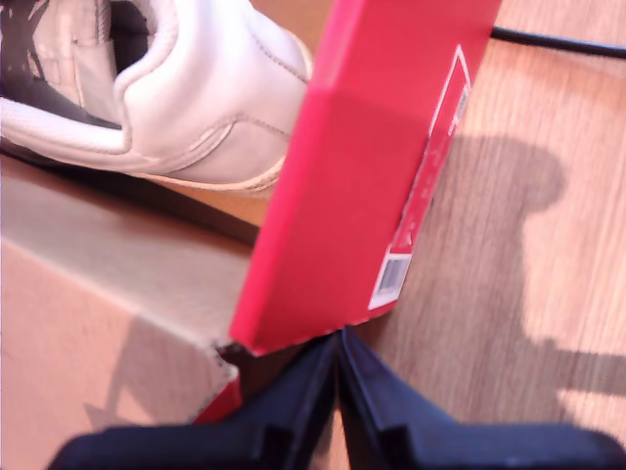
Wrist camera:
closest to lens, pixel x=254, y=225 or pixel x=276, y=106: pixel x=276, y=106
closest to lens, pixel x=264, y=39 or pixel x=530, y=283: pixel x=264, y=39
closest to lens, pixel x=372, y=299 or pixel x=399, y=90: pixel x=399, y=90
